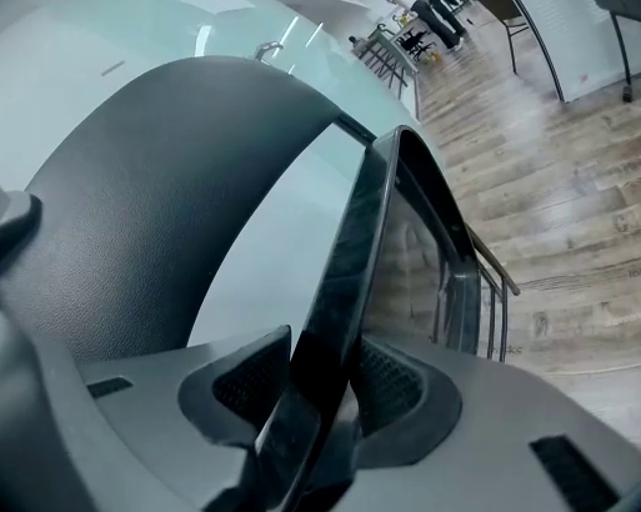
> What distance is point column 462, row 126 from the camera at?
991 mm
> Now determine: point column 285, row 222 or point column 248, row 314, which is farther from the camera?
Point column 285, row 222
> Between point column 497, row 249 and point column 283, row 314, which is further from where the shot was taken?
Point column 497, row 249
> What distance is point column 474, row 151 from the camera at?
854 mm
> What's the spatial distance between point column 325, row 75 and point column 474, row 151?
990 mm
